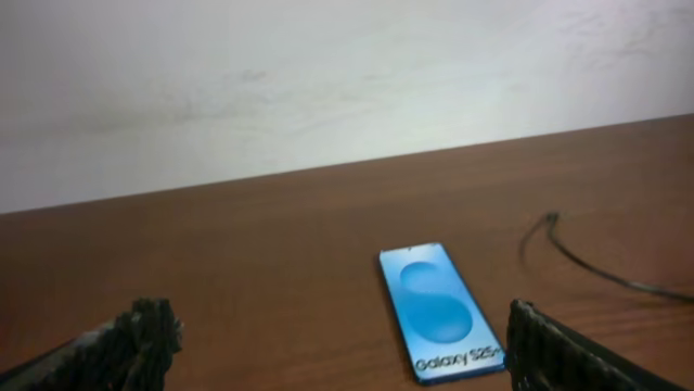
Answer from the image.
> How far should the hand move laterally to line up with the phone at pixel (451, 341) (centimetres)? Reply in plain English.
Something like 8.9 cm to the right.
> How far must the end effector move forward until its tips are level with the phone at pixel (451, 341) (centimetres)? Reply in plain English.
Approx. 14.3 cm.
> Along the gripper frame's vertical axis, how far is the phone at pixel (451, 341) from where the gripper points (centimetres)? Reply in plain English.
Just 16.9 cm down.
